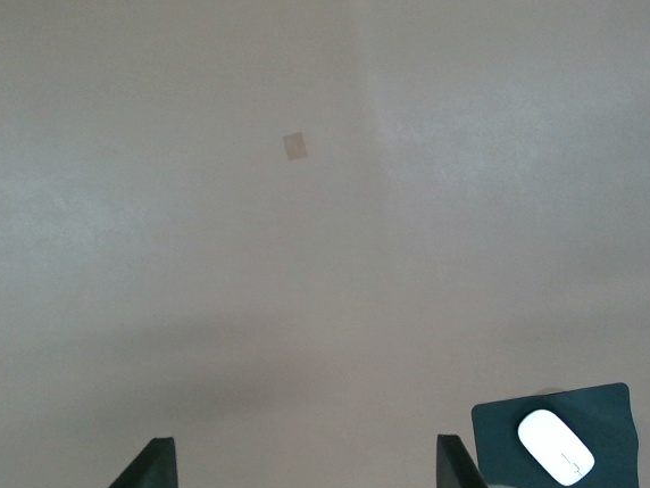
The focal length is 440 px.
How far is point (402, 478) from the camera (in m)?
0.578
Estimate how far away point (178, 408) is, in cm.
56.7
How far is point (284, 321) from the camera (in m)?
0.553
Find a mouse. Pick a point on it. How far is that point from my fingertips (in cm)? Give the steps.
Where the fingertips would meet: pixel (308, 444), depth ≈ 16.4 cm
Mouse: pixel (546, 437), depth ≈ 54.8 cm
Forward = object depth - fingertip depth = 54.8 - 16.4 = 38.4 cm
Right of the fingertips ≈ 27.3 cm
Down from the fingertips ≈ 13.8 cm
Straight-line distance = √(forward² + right² + down²) = √(38.4² + 27.3² + 13.8²) = 49.1 cm
